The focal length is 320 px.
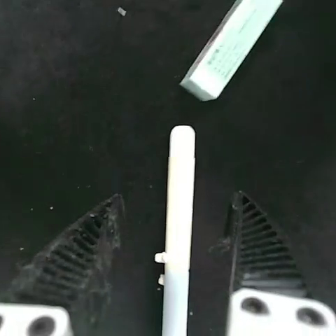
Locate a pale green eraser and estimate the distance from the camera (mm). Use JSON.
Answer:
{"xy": [232, 47], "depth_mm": 153}

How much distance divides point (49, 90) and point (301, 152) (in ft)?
0.446

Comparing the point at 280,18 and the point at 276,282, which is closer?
the point at 276,282

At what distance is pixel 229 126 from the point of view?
16.9cm

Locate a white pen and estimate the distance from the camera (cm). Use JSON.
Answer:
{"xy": [181, 203], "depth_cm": 14.9}

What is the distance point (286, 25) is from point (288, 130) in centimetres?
5.4

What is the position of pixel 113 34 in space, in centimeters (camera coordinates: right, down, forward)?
(-2.6, -6.5, 15.3)

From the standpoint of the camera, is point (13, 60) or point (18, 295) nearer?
point (18, 295)

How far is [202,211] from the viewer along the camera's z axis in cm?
17.0

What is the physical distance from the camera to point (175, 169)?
15.0cm

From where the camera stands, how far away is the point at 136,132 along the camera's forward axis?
0.160 meters

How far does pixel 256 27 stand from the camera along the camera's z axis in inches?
6.05

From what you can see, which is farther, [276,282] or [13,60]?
[13,60]

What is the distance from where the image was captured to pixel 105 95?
15.5 centimetres

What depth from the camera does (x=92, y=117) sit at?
155 mm

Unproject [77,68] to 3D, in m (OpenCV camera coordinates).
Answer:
(-0.044, -0.048, 0.151)

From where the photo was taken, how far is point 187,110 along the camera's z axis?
6.45 inches

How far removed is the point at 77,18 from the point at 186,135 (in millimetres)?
76

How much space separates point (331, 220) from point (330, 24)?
10.6cm
